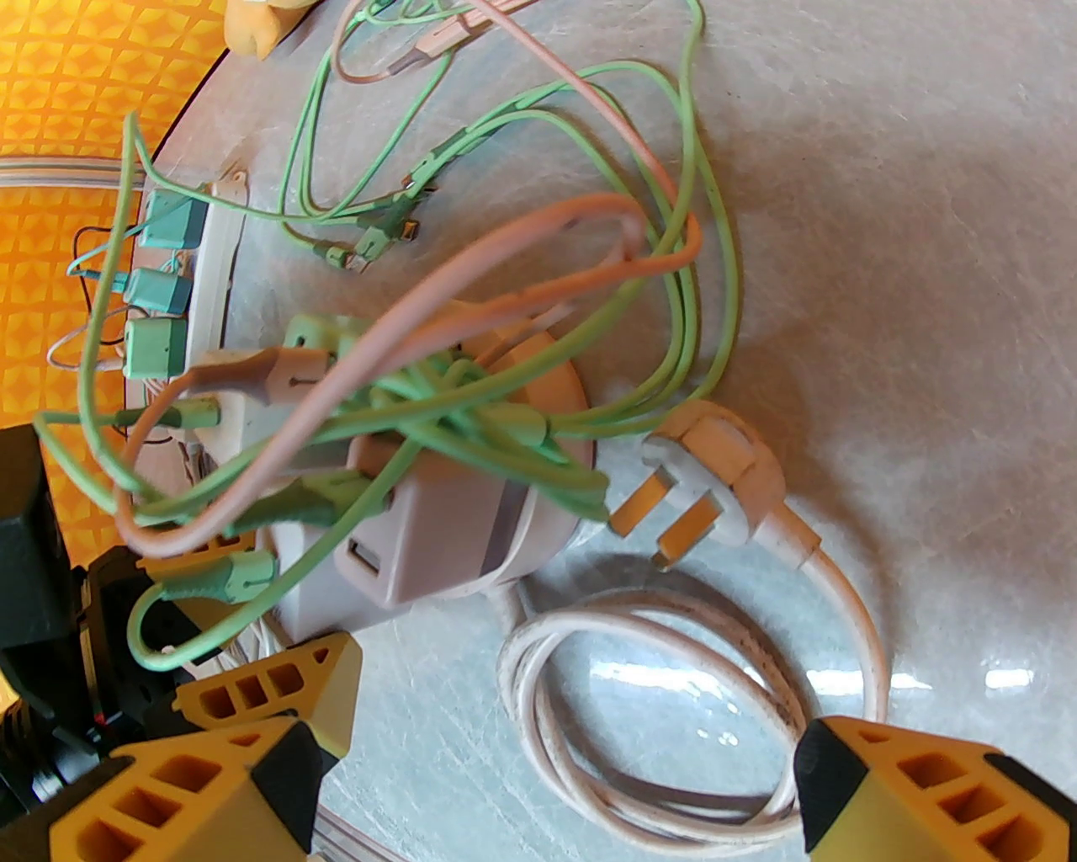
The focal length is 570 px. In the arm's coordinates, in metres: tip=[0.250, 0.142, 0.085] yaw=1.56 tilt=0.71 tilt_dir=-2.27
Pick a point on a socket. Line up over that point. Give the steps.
Socket: pixel (552, 392)
Spot straight below the gripper: (700, 616)
Error right in the image ≈ -0.043 m
Error up in the image ≈ 0.065 m
Image right, in the arm's axes = (cos(yaw), sin(yaw)) = (cos(1.56), sin(1.56)) = (0.011, 1.000)
Image up, in the arm's axes = (-sin(yaw), cos(yaw)) = (-1.000, 0.011)
Move = error right · image right + error up · image up = -0.043 · (0.011, 1.000) + 0.065 · (-1.000, 0.011) = (-0.065, -0.042) m
Goal = tip + move = (0.250, 0.142) + (-0.065, -0.042) = (0.185, 0.100) m
Distance to move = √((-0.065)² + (-0.042)²) = 0.077 m
Lined up already (within 0.02 m)? 0.077 ≥ 0.02, so no
